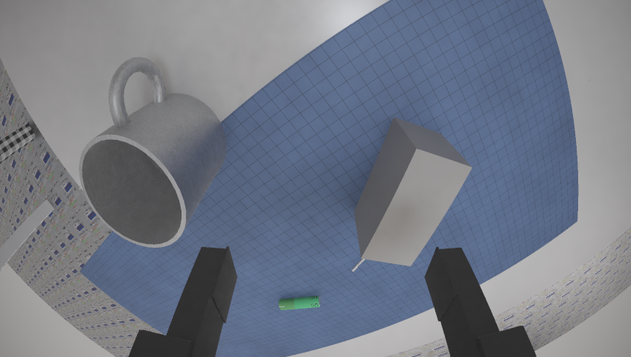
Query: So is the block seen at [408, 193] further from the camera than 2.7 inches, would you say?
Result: yes
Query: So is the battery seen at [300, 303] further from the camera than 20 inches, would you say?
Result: no
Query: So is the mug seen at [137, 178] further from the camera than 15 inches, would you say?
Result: no
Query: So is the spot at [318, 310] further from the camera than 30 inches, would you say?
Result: no
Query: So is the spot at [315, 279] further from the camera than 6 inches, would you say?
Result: yes
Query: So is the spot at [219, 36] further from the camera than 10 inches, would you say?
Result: no
